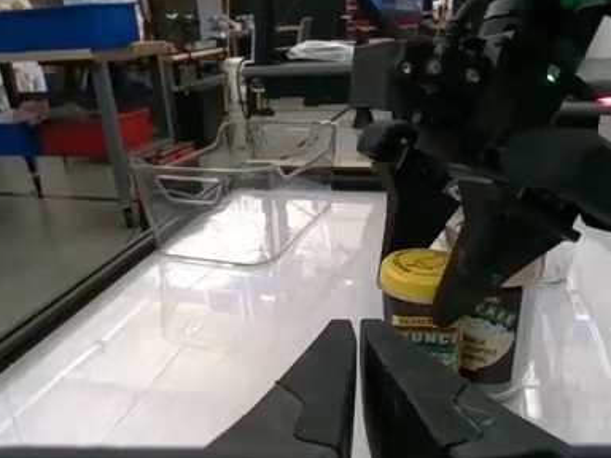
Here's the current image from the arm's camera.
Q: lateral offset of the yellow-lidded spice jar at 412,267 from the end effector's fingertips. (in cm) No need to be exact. Just about 4 centimetres right.
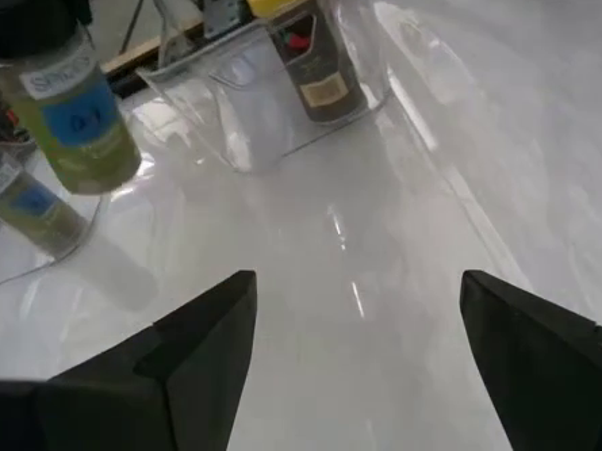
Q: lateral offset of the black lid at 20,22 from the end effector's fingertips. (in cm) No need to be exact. Just about 13 centimetres left.
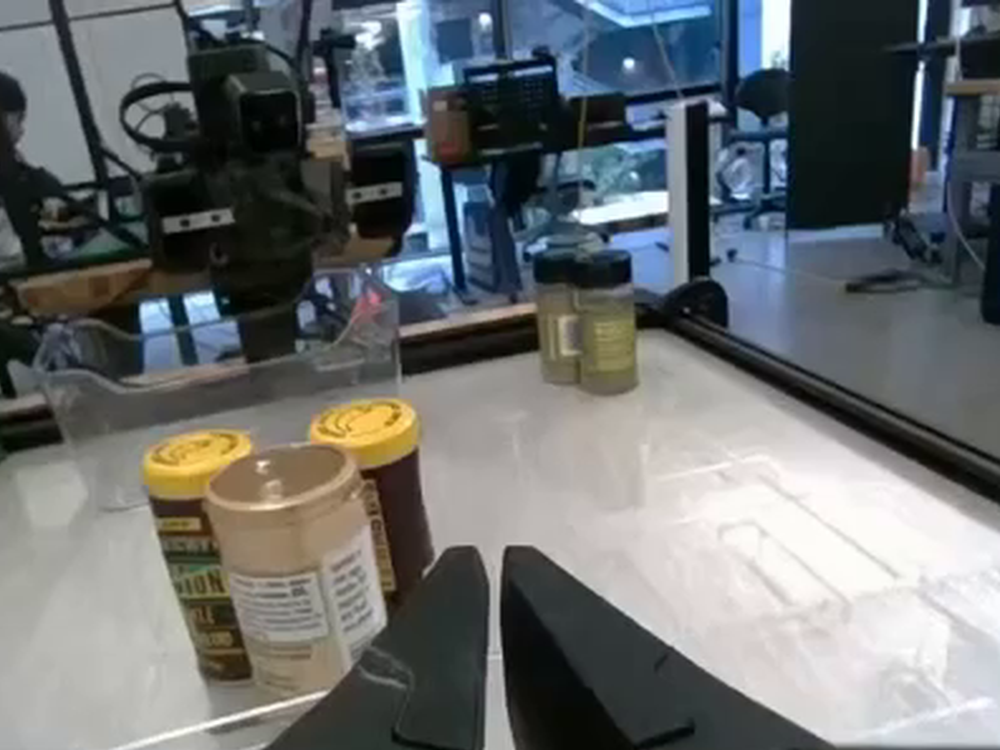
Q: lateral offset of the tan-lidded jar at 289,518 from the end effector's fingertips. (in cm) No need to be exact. Just about 6 centimetres left.
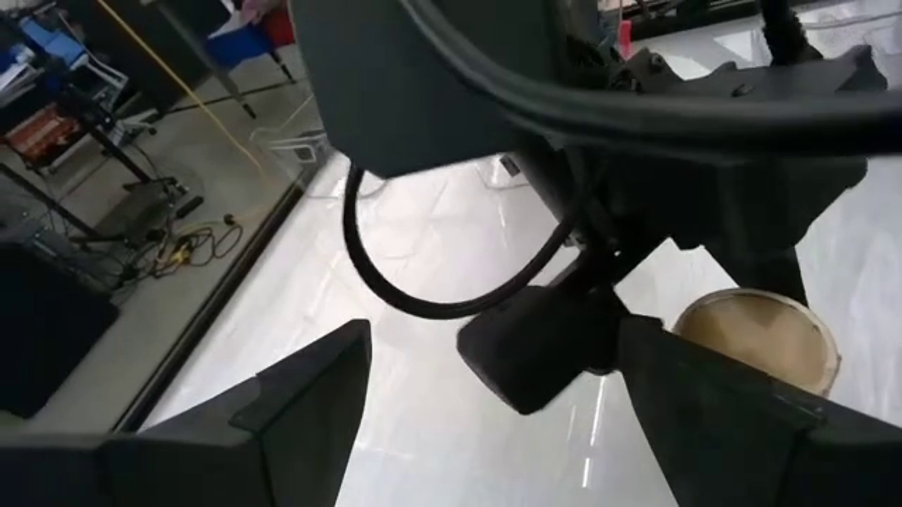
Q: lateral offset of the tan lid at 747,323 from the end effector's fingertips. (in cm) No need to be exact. Just about 11 centimetres right.
